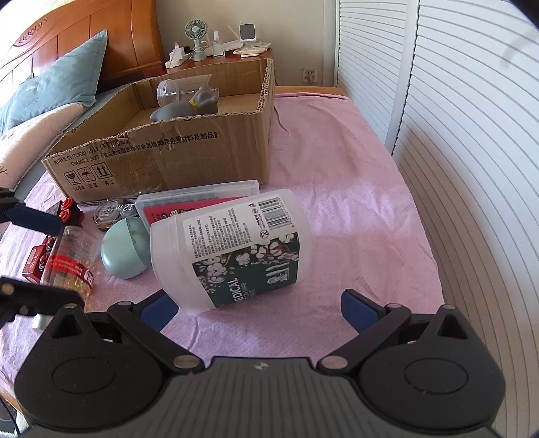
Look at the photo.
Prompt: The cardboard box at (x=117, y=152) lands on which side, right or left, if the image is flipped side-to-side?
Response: right

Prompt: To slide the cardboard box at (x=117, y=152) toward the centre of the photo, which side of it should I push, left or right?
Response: left

